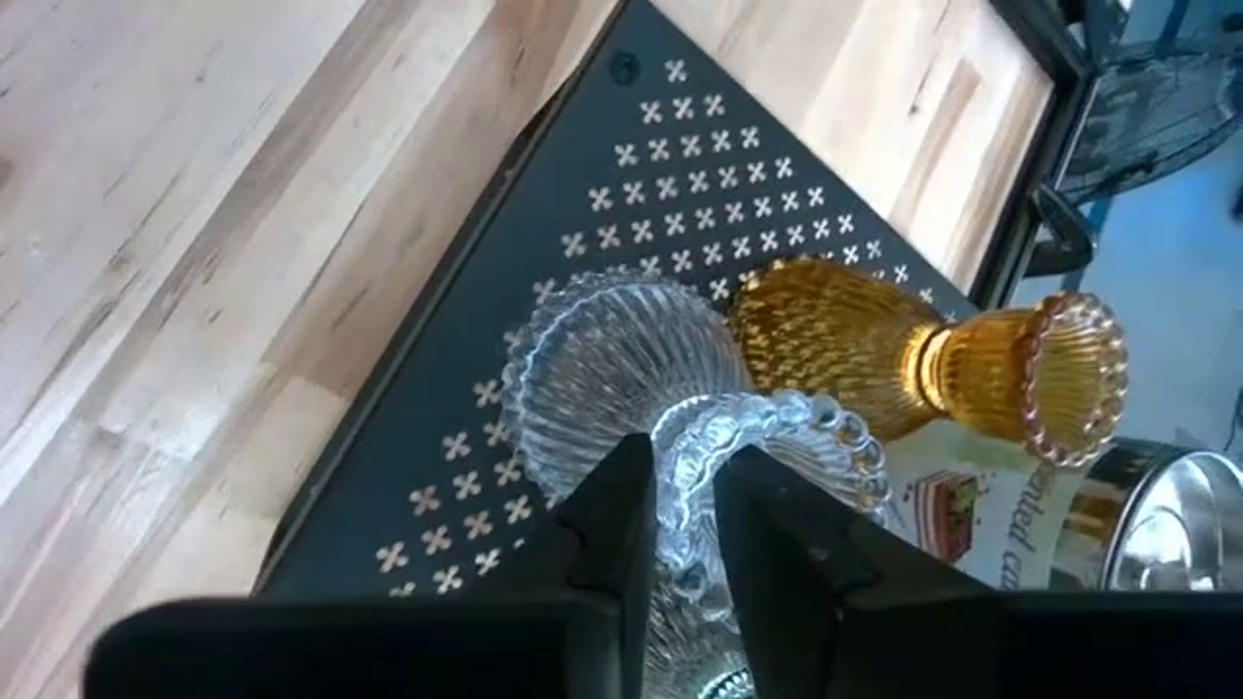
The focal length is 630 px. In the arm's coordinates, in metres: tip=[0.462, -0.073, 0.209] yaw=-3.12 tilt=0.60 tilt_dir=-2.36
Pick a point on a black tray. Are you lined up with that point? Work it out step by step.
Black tray: pixel (457, 455)
Going straight down, the gripper lands at: (458, 404)
Offset right in the picture ≈ -0.026 m
Offset up in the picture ≈ -0.006 m
Picture right, in the arm's axes = (cos(yaw), sin(yaw)) = (cos(-3.12), sin(-3.12)) = (-1.000, -0.022)
Picture up, in the arm's axes = (-sin(yaw), cos(yaw)) = (0.022, -1.000)
Move = offset right × picture right + offset up × picture up = -0.026 × (-1.000, -0.022) + (-0.006) × (0.022, -1.000) = (0.026, 0.007) m
Goal = tip + move = (0.462, -0.073) + (0.026, 0.007) = (0.488, -0.066) m
Distance to move = √(0.026² + 0.007²) = 0.027 m
Lined up (within 0.02 m)? 0.027 ≥ 0.02, so no
